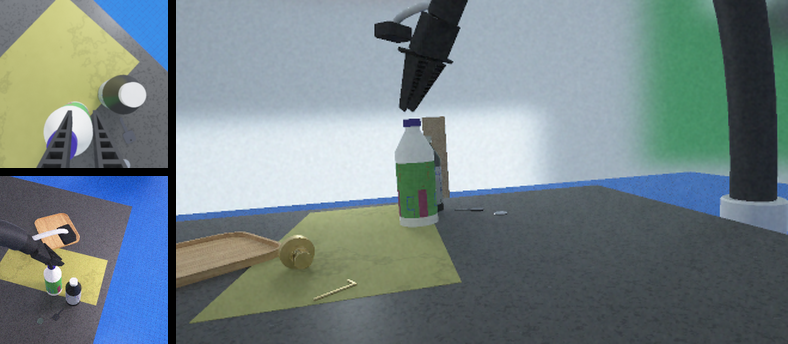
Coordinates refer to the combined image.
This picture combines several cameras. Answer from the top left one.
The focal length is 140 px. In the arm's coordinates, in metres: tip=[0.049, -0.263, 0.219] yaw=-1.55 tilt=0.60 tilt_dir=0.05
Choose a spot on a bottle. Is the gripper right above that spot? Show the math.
Bottle: at (78, 127)
Where the gripper would land, going straight down: (84, 102)
Offset right in the picture ≈ -0.005 m
Offset up in the picture ≈ -0.020 m
Picture right, in the arm's axes = (cos(yaw), sin(yaw)) = (cos(-1.55), sin(-1.55)) = (0.021, -1.000)
Picture up, in the arm's axes = (-sin(yaw), cos(yaw)) = (1.000, 0.021)
Move = offset right × picture right + offset up × picture up = -0.005 × (0.021, -1.000) + (-0.020) × (1.000, 0.021) = (-0.020, 0.005) m
Target = tip + move = (0.049, -0.263) + (-0.020, 0.005) = (0.029, -0.258) m
Distance to move = √((-0.020)² + 0.005²) = 0.021 m
Lined up (within 0.02 m)? 0.021 ≥ 0.02, so no
